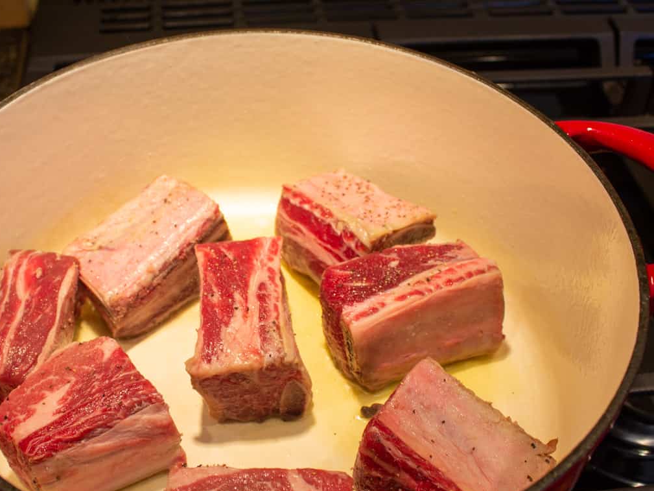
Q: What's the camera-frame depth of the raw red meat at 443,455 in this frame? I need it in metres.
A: 0.455 m
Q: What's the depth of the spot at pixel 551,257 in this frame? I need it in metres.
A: 0.544 m
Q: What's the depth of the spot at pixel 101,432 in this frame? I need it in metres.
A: 0.470 m
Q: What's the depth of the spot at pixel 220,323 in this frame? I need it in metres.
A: 0.504 m
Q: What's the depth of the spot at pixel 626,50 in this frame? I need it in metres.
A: 0.628 m
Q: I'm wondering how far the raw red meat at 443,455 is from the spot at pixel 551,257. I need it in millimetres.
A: 138 mm
